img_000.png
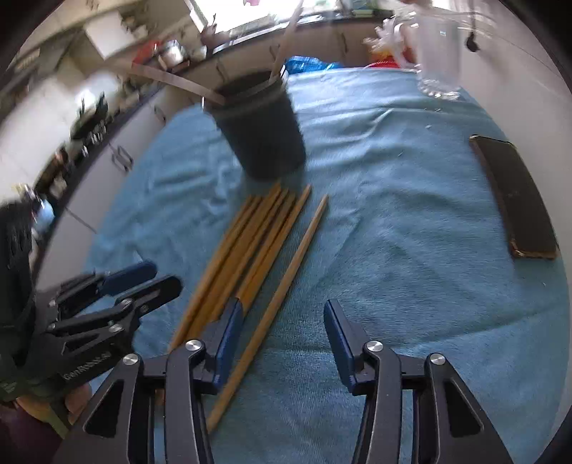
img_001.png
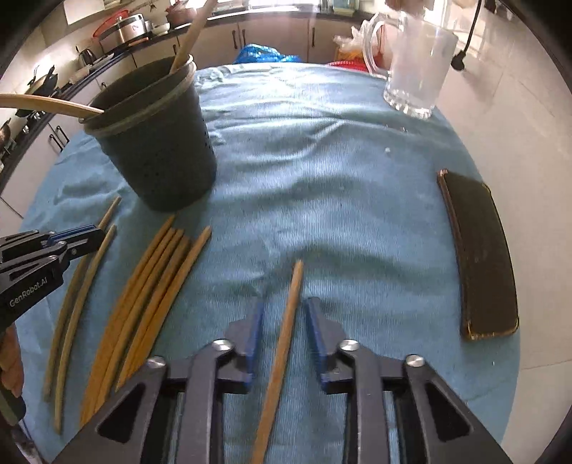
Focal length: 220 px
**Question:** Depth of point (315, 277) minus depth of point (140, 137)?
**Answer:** 1.7 in

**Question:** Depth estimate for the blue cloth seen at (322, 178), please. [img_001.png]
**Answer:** 6.6 in

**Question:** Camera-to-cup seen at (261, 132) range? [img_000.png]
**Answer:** 6.7 in

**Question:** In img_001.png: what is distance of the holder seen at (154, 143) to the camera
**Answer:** 4.0 in

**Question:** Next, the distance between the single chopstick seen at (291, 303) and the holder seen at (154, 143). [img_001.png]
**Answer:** 4.9 in

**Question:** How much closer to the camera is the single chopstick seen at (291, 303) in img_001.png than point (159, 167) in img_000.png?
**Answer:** 8.4 in

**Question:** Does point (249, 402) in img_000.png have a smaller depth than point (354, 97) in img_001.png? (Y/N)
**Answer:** Y

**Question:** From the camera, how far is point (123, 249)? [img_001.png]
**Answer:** 5.7 in

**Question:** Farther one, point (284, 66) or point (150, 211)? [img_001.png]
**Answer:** point (284, 66)

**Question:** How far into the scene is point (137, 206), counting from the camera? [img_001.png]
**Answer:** 6.4 in

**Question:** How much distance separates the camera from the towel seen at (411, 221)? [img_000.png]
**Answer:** 6.1 in

